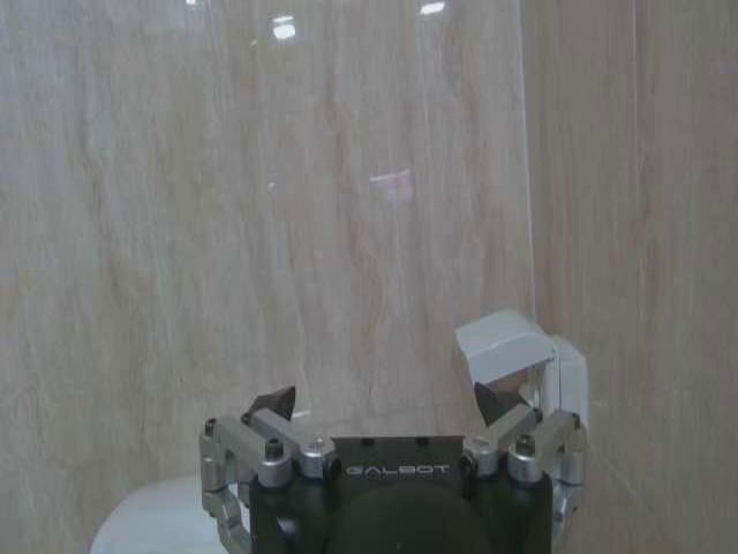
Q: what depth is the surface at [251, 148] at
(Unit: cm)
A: 59.6cm or so.
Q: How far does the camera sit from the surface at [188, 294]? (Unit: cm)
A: Its depth is about 62.1cm.
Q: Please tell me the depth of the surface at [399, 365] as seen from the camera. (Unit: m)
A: The camera is 0.634m from the surface at [399, 365].
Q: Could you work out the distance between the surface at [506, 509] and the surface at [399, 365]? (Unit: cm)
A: Approximately 50.7cm.
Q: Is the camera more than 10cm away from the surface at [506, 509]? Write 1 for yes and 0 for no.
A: 1
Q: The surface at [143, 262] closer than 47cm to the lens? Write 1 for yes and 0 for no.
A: 0
